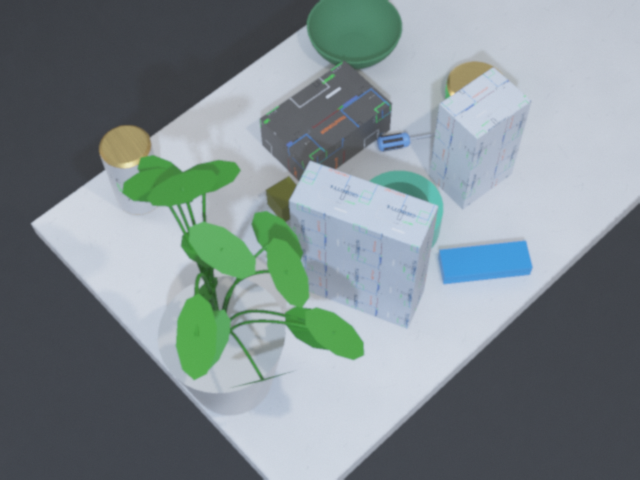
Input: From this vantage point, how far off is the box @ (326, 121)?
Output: 1.38 m.
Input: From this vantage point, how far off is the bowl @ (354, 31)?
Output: 1.54 m.
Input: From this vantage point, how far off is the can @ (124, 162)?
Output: 1.29 m.
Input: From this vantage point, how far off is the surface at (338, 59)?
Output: 1.46 m.
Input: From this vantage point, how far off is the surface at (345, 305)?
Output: 1.32 m.
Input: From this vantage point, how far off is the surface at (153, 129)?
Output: 2.27 m.
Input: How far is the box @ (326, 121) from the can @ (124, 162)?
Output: 0.28 m.
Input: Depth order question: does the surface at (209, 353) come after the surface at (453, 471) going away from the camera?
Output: No.
